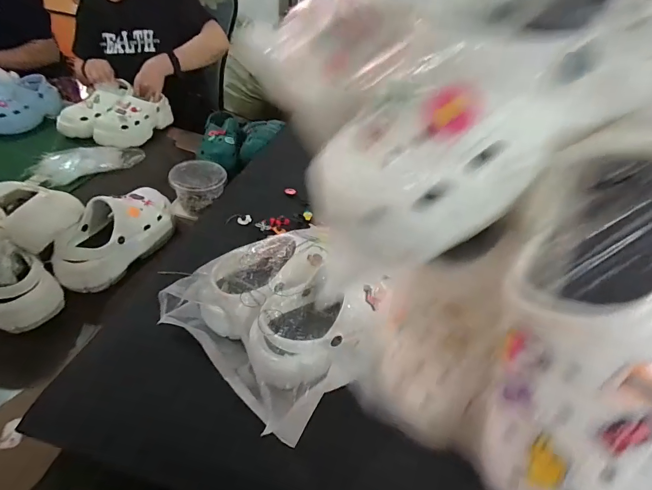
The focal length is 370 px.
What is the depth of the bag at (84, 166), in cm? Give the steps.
Edge pixels: (25, 181), (145, 156)
Actual size ≈ 33.3 cm
Size in the image = sqrt((145 - 25)^2 + (181 - 156)^2) = 123 px
Distance = focal length * actual size / size in the image = 370 * 33.3 / 123 = 100.2 cm
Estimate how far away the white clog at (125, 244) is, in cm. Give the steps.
Edge pixels: (57, 280), (165, 196)
Actual size ≈ 27.3 cm
Size in the image = sqrt((165 - 57)^2 + (280 - 196)^2) = 137 px
Distance = focal length * actual size / size in the image = 370 * 27.3 / 137 = 73.7 cm
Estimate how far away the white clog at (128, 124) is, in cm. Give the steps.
Edge pixels: (95, 122), (173, 121)
Actual size ≈ 24.0 cm
Size in the image = sqrt((173 - 95)^2 + (122 - 121)^2) = 78 px
Distance = focal length * actual size / size in the image = 370 * 24.0 / 78 = 113.8 cm
